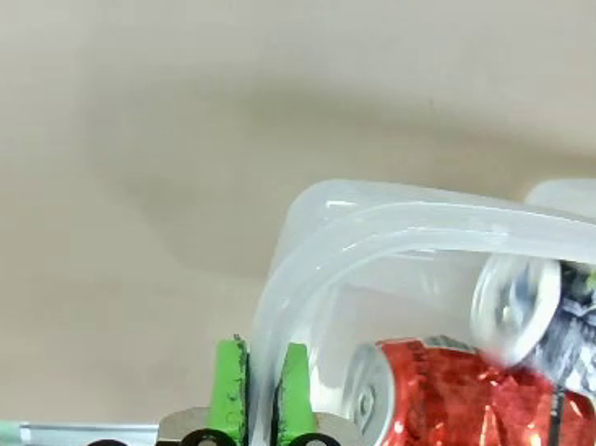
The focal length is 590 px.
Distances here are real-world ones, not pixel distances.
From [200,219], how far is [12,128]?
11.6 centimetres

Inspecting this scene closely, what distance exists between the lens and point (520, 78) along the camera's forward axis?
0.33 meters

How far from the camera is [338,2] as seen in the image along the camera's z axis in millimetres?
292

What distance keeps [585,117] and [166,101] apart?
0.849 ft

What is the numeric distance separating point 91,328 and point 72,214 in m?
0.08

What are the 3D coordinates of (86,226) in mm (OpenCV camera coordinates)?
(-117, 1, 314)

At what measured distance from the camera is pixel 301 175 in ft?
1.07

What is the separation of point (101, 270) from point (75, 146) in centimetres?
7.5

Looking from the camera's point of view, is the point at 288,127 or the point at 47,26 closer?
the point at 47,26

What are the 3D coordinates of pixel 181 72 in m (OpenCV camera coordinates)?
(-0.059, -0.078, 0.291)

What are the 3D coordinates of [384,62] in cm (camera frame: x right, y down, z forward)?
(4.8, -8.6, 30.9)

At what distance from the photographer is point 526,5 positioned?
310mm

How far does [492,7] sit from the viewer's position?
307 mm

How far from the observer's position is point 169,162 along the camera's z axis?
31.0cm

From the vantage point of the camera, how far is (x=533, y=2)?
310 millimetres

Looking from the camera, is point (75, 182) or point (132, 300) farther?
point (132, 300)

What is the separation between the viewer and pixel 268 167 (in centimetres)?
32.1

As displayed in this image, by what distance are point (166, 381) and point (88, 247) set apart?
0.11m

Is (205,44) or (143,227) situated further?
(143,227)

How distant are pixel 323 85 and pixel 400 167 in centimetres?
6.7

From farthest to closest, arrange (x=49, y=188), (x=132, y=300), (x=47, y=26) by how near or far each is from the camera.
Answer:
(x=132, y=300) > (x=49, y=188) > (x=47, y=26)

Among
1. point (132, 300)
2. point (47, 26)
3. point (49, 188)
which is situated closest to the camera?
point (47, 26)

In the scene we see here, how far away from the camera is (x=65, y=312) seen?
33.4 cm
